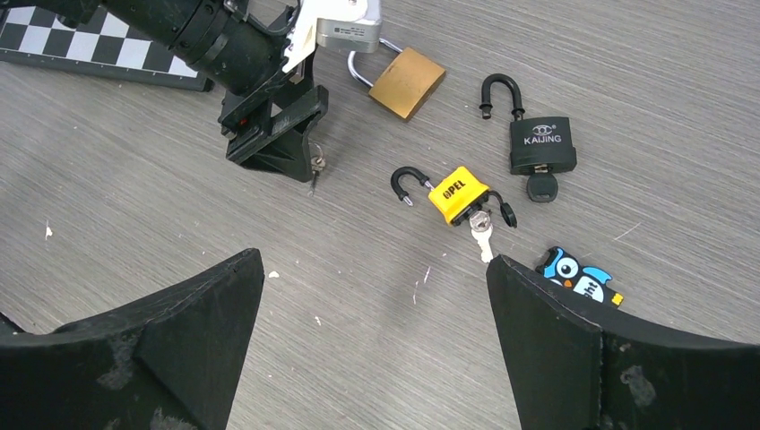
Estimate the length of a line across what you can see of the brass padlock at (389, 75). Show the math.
Real span ~ 6.4 cm
Edge pixels: (374, 98), (408, 48)
Span in pixels = sqrt((408 - 374)**2 + (98 - 48)**2) = 60 px
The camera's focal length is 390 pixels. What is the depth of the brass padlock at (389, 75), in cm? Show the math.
Depth = focal length * real span / span in pixels = 390 * 6.4 / 60 = 41.6 cm
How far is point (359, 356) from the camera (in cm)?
36.5
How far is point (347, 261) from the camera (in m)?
0.384
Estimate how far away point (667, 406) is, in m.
0.059
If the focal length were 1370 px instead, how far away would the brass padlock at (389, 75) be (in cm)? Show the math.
Depth = focal length * real span / span in pixels = 1370 * 6.4 / 60 = 146.1 cm
